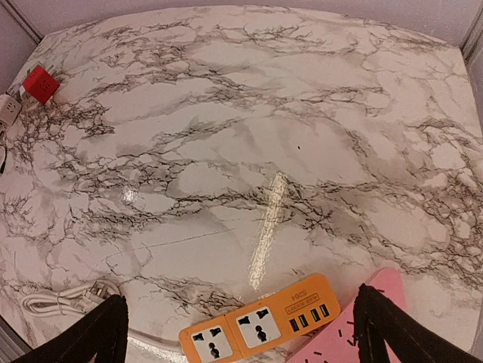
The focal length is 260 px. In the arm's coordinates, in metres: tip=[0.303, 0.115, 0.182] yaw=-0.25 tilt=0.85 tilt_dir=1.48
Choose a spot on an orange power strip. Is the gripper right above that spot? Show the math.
Orange power strip: pixel (299, 309)
Where the gripper would land: (266, 290)
Error right in the picture ≈ 0.033 m
Error up in the picture ≈ -0.019 m
Picture right, in the arm's axes = (cos(yaw), sin(yaw)) = (cos(-0.25), sin(-0.25)) = (0.969, -0.247)
Picture up, in the arm's axes = (-sin(yaw), cos(yaw)) = (0.247, 0.969)
Move = error right × picture right + error up × picture up = 0.033 × (0.969, -0.247) + (-0.019) × (0.247, 0.969) = (0.027, -0.027) m
Goal = tip + move = (0.303, 0.115) + (0.027, -0.027) = (0.330, 0.088) m
Length of the move = √(0.027² + (-0.027)²) = 0.038 m
Lined up (within 0.02 m)? 0.038 ≥ 0.02, so no
